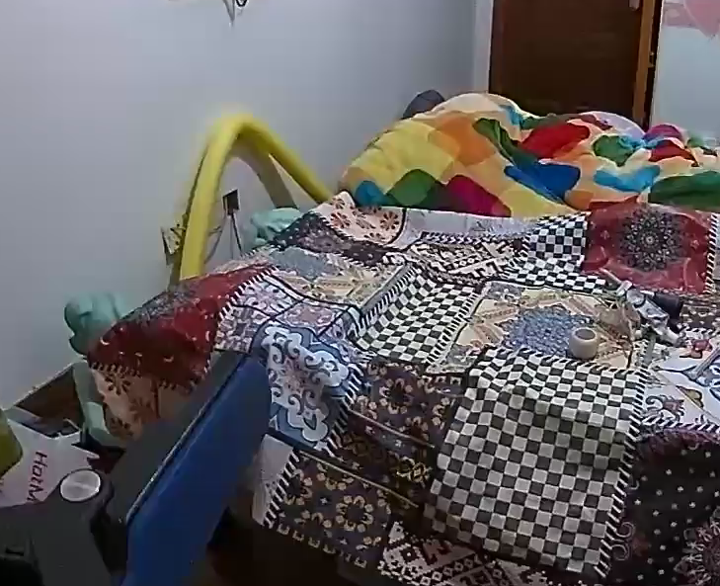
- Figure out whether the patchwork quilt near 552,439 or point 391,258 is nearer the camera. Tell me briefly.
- The patchwork quilt near 552,439 is nearer the lens.
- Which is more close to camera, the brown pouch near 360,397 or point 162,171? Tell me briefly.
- I can't answer that: there isn't a brown pouch in the photo.
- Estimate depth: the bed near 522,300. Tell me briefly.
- 0.835 metres, roughly.
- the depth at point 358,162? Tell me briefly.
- Depth: 1.259 metres.
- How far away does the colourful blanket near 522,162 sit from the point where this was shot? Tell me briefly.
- I'd say 1.229 metres.
